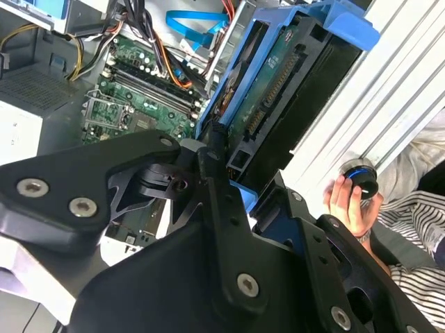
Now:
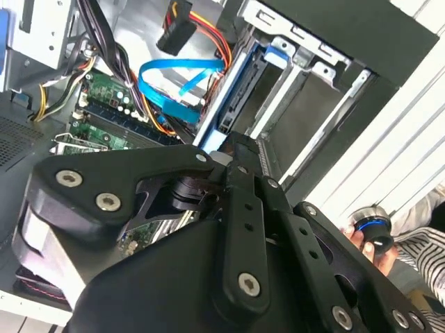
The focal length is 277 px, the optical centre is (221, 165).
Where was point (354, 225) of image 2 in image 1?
[344, 174]
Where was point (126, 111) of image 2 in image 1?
[147, 69]
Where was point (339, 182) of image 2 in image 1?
[329, 135]
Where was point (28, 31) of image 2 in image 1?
out of view
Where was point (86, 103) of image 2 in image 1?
[114, 63]
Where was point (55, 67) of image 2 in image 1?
[105, 12]
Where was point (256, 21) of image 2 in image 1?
out of view
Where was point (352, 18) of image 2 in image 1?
out of view
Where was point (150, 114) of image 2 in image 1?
[169, 68]
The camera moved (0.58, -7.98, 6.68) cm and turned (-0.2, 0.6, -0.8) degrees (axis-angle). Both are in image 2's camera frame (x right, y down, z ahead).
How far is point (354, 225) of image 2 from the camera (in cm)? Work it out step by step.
Match in image 1: (344, 174)
Lens distortion: small
With the camera's turn undone = (344, 174) rotated by (0.2, -0.6, 0.8) degrees = (340, 175)
Shift in y = 175 - 225 = -50 px
Pixels from centre = 175 - 165 = 10 px
Depth = (focal length · move down - pixels from centre · move ahead) / shift = (277 · (-7.98) - 10 · 6.68) / (-50) = (-2210.46 - 66.8) / (-50) = -2277.26 / (-50) = 45.5 cm
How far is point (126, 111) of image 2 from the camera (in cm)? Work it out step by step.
Match in image 1: (147, 69)
Lens distortion: small
With the camera's turn undone = (147, 69) rotated by (0.2, -0.6, 0.8) degrees = (145, 67)
Shift in y = 67 - 111 = -44 px
Pixels from centre = 67 - 165 = -98 px
Depth = (focal length · move down - pixels from centre · move ahead) / shift = (277 · (-7.98) - (-98) · 6.68) / (-44) = (-2210.46 - (-654.64)) / (-44) = -1555.82 / (-44) = 35.4 cm
